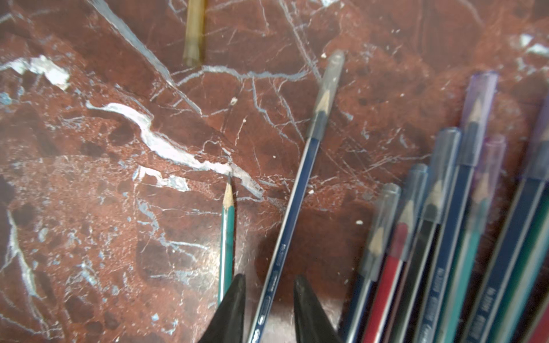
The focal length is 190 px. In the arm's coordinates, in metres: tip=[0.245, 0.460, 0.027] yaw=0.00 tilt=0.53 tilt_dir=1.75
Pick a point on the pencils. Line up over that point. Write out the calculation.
Pencils: pixel (445, 237)
Going straight down, the gripper lands at: (272, 270)
Offset right in the picture ~ 0.088 m
Offset up in the picture ~ 0.021 m
Picture right, in the arm's axes = (cos(yaw), sin(yaw)) = (cos(0.00), sin(0.00)) = (1.000, 0.000)
Picture up, in the arm's axes = (-sin(yaw), cos(yaw)) = (0.000, 1.000)
Move = offset right * picture right + offset up * picture up = 0.088 * (1.000, 0.000) + 0.021 * (0.000, 1.000) = (0.088, 0.021) m
Target = tip + move = (0.245, 0.460) + (0.088, 0.021) = (0.333, 0.481) m
Distance to move = sqrt(0.088**2 + 0.021**2) = 0.090 m
Lined up to begin with (within 0.02 m)? 0.090 >= 0.02, so no
